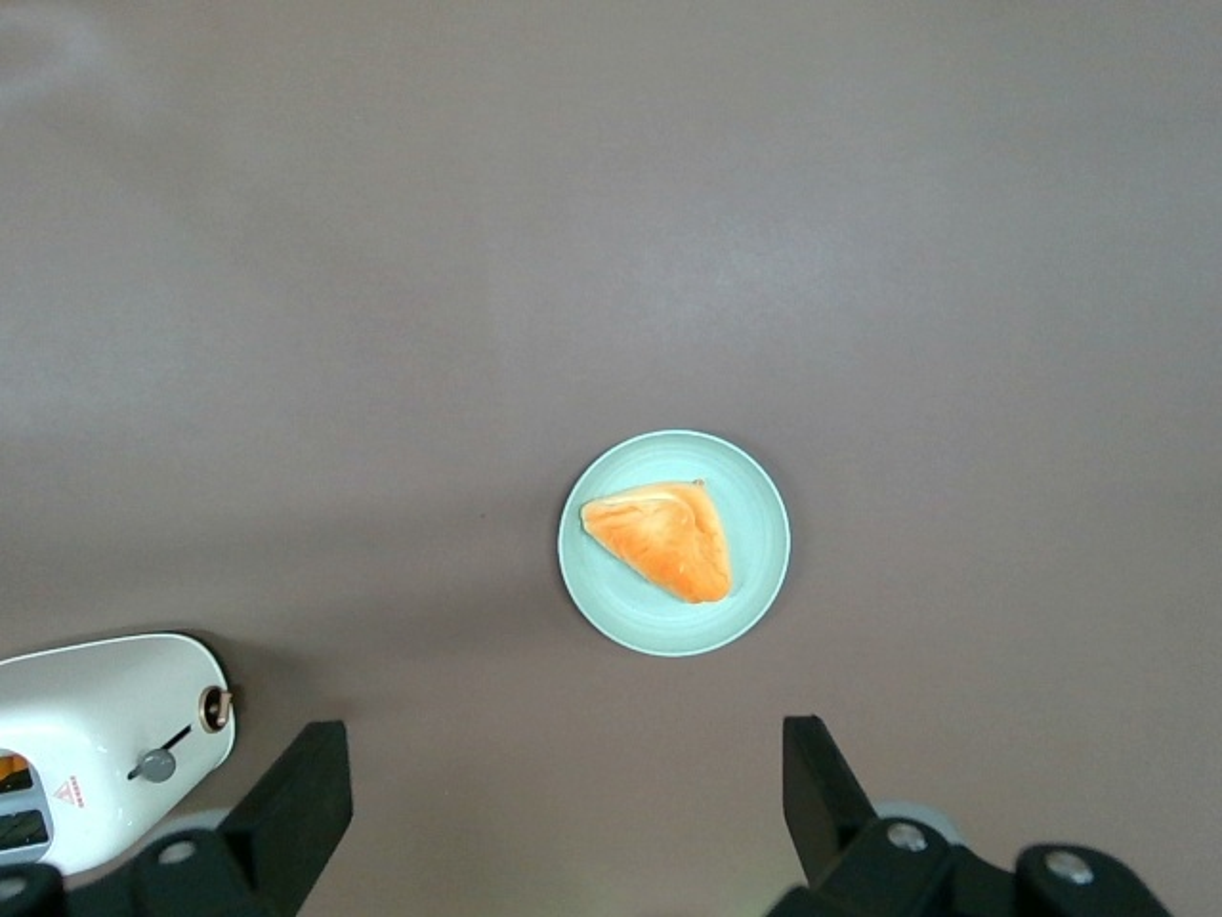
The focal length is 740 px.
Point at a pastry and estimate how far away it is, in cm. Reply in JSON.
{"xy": [663, 541], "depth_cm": 61.5}
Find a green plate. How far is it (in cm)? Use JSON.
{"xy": [757, 493], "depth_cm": 64.0}
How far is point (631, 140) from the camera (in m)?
0.62
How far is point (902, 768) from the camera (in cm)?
68.5
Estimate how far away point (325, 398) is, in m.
0.64
